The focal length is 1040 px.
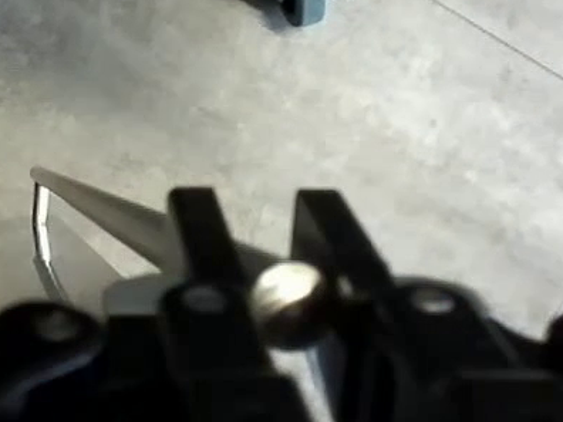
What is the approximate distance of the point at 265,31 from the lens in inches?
36.82

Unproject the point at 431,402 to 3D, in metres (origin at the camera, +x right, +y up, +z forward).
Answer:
(0.015, -0.020, 0.117)

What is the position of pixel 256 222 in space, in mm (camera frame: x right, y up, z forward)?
(-24, -10, 947)

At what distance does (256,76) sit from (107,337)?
81.9 centimetres

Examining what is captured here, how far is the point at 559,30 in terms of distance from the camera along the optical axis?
1009 mm

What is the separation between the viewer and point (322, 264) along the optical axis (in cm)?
16.4

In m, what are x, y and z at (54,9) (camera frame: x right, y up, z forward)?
(-0.195, 0.176, 0.883)

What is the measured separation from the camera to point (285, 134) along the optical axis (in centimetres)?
94.7

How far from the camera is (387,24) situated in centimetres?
96.5

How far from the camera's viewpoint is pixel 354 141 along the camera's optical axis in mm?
965

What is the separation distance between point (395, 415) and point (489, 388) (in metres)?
0.02

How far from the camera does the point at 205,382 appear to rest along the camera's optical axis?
10.6cm

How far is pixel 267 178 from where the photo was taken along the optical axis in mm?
946

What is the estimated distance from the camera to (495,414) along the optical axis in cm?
10.6

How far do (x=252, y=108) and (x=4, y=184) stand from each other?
0.752 ft

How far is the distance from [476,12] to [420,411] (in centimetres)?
90.2
